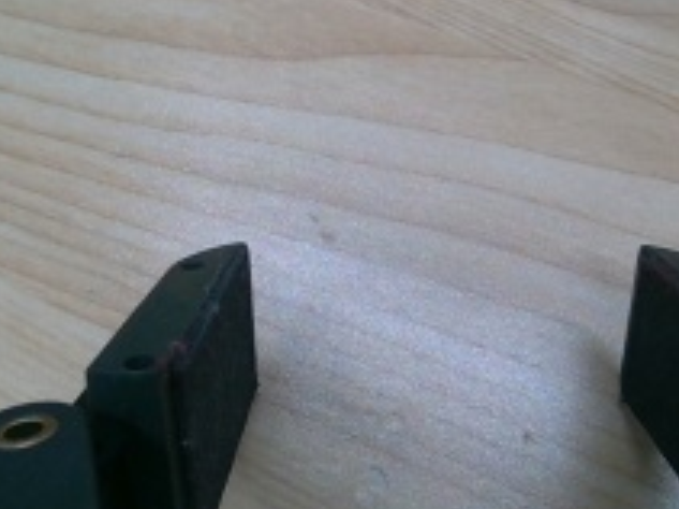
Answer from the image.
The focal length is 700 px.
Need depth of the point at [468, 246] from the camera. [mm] 125 mm
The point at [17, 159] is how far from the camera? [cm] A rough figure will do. 14 cm
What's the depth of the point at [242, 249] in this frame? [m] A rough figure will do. 0.10 m
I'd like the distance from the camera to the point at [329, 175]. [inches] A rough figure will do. 5 in
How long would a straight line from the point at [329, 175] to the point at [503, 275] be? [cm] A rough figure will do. 4 cm
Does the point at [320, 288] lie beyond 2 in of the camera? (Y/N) Y
